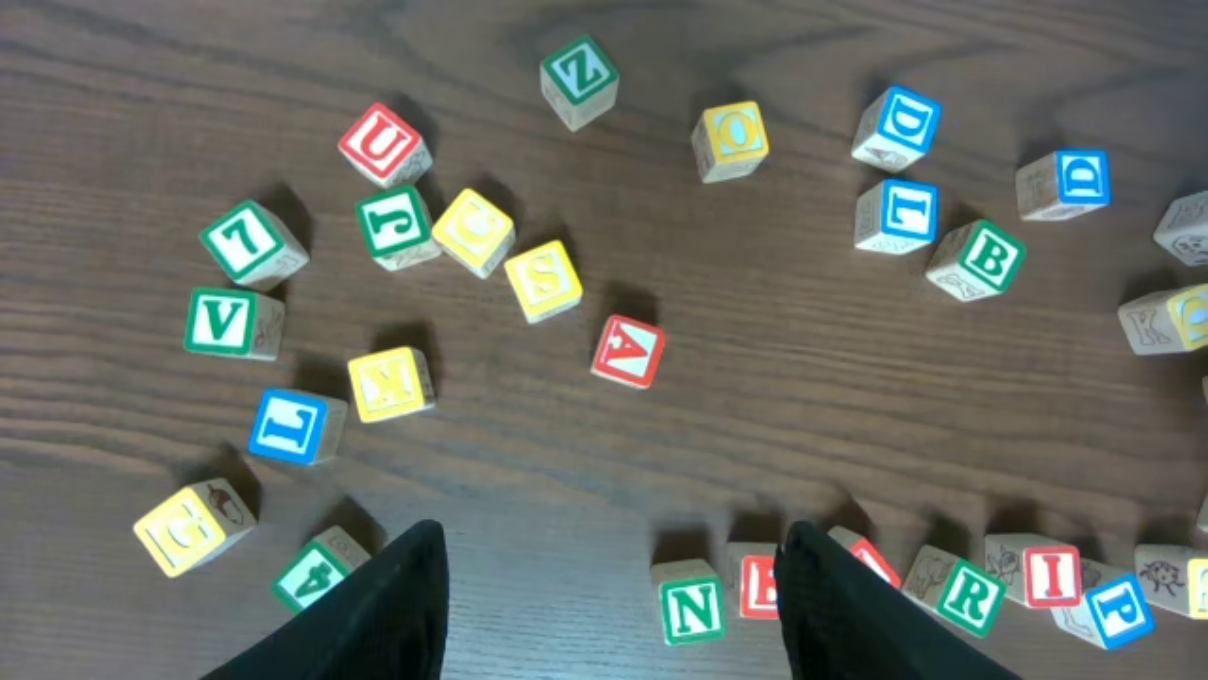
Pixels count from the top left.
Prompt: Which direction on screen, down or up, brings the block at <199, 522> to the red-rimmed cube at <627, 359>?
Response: Up.

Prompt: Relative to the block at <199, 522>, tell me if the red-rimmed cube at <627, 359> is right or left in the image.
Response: Right.

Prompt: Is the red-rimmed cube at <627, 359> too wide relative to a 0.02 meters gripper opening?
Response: Yes.

